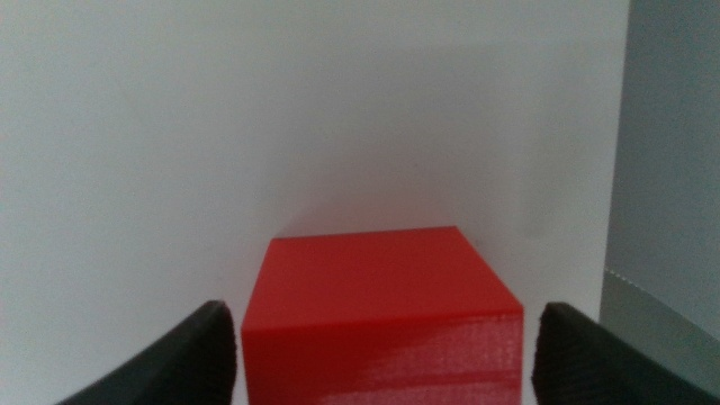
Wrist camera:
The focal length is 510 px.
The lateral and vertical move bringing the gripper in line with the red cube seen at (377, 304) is 0.1 inches left and 0.8 inches up.
